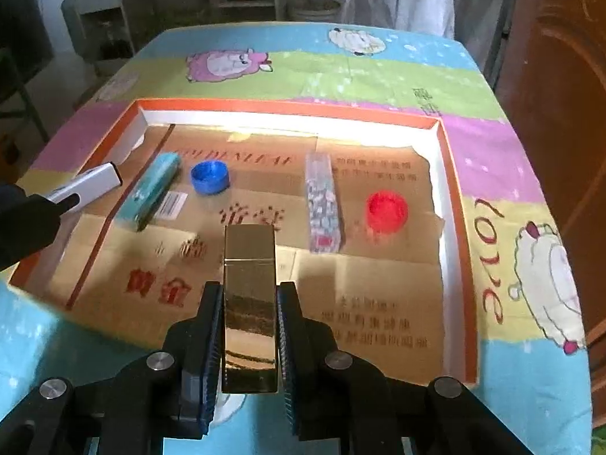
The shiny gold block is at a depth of 4.4 in.
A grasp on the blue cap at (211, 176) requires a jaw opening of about 1.3 in.
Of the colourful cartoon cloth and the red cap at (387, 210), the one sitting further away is the colourful cartoon cloth.
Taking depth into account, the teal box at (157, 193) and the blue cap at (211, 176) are 1.7 in apart.
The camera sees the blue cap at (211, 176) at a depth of 11.0 in.
